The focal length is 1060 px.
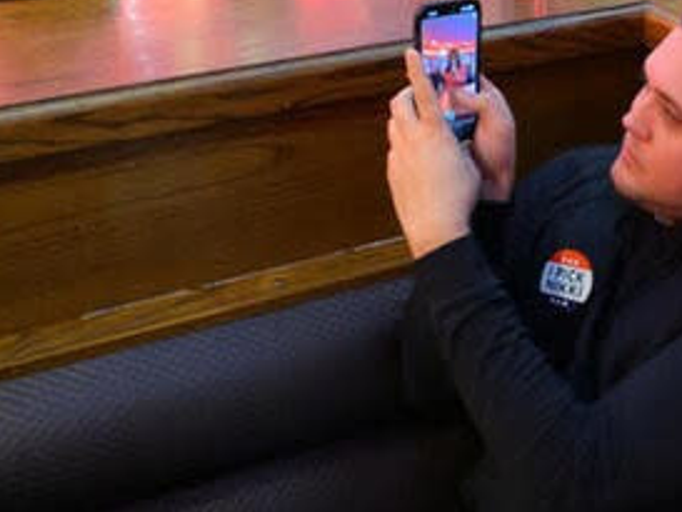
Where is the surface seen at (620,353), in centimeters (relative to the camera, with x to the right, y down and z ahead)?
(37, 13, 135)

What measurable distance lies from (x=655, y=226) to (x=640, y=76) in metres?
0.45

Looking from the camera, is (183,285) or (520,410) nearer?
(520,410)

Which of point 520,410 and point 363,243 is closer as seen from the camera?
point 520,410

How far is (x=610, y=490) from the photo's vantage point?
45.9 inches

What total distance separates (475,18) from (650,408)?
617 mm

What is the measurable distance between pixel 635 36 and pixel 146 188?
796 millimetres

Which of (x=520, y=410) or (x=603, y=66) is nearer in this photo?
(x=520, y=410)

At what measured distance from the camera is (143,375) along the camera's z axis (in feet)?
5.24

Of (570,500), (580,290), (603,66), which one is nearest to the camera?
(570,500)

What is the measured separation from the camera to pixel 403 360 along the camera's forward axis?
1.66 m

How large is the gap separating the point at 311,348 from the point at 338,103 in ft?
1.21

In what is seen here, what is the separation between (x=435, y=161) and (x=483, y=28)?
345 millimetres

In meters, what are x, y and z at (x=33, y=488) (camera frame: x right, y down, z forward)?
(-0.41, 0.32, 1.59)

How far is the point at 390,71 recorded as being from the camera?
5.14ft

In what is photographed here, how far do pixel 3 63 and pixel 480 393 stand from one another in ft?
2.82

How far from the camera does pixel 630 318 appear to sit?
135cm

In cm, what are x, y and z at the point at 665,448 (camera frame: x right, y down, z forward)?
(36, 22, 116)

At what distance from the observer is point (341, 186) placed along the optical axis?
5.44ft

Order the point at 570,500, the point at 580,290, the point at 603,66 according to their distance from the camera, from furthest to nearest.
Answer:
the point at 603,66, the point at 580,290, the point at 570,500

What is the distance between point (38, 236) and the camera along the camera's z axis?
5.09ft

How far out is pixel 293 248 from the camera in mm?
1687

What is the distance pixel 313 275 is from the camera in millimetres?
1683
